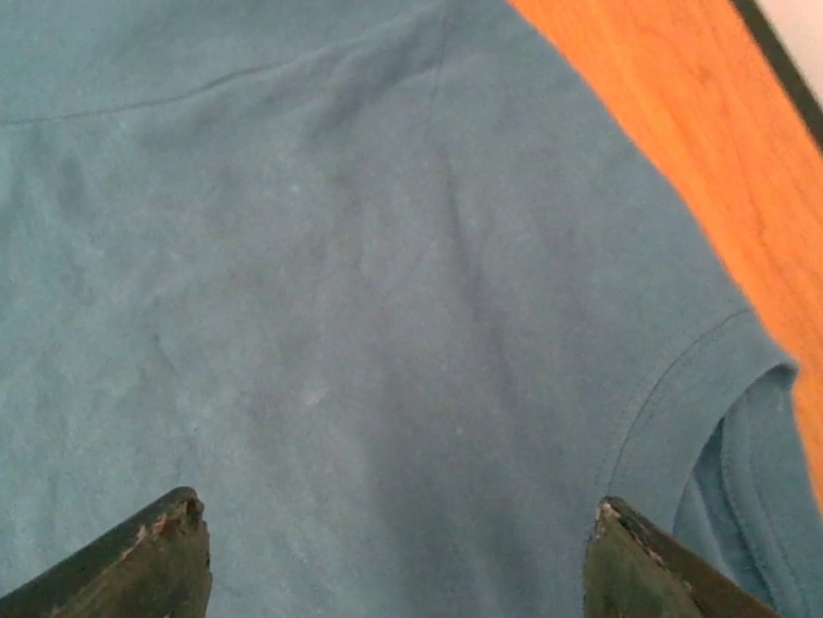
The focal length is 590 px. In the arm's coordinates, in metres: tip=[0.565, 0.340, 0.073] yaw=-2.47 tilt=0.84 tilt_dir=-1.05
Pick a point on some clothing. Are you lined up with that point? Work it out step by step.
Clothing: pixel (283, 237)
Where the gripper would land if it went straight down: (366, 519)
Offset right in the image ≈ -0.025 m
Offset up in the image ≈ 0.075 m
Image right, in the arm's axes = (cos(yaw), sin(yaw)) = (cos(-2.47), sin(-2.47)) = (-0.783, -0.622)
Image up, in the arm's axes = (-sin(yaw), cos(yaw)) = (0.622, -0.783)
Move = offset right × image right + offset up × image up = -0.025 × (-0.783, -0.622) + 0.075 × (0.622, -0.783) = (0.066, -0.043) m
Goal = tip + move = (0.565, 0.340) + (0.066, -0.043) = (0.631, 0.297) m
Length of the move = √(0.066² + (-0.043)²) = 0.079 m
Lined up (within 0.02 m)? 0.079 ≥ 0.02, so no
